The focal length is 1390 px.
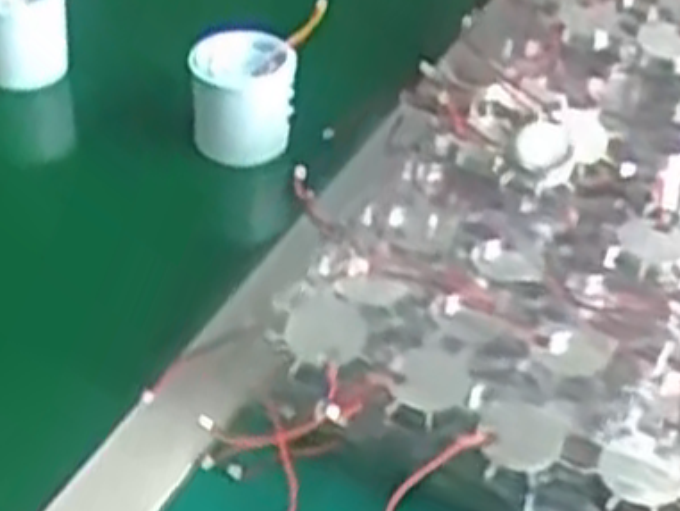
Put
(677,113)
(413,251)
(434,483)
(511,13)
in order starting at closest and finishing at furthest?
(434,483) < (413,251) < (677,113) < (511,13)

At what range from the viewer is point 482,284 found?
0.592 metres

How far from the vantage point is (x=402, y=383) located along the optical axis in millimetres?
555

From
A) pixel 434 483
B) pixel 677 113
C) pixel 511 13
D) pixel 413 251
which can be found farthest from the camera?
pixel 511 13

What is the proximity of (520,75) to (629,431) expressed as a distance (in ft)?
0.791

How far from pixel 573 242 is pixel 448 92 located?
104mm

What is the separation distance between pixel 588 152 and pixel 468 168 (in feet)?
0.179

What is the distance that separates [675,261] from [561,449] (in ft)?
0.378

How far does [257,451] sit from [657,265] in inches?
7.39

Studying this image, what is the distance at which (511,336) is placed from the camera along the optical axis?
1.881 feet

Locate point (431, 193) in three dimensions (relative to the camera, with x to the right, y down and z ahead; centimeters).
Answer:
(4.1, -2.8, 64.0)

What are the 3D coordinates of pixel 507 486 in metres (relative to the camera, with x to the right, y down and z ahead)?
(0.063, 0.087, 0.527)

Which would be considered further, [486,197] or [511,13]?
[511,13]

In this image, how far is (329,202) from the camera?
2.191ft

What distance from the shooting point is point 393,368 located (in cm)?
57.3

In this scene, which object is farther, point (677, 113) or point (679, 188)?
point (677, 113)

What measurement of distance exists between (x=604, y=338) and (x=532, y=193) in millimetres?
91

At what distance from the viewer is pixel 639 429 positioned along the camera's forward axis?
529 millimetres

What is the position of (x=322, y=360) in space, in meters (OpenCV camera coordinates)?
(-0.007, 0.043, 0.573)

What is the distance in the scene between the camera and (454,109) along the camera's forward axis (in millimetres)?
680

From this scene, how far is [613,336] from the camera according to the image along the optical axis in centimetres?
57.8

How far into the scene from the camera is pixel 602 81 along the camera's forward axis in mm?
738

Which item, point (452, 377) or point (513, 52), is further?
point (513, 52)
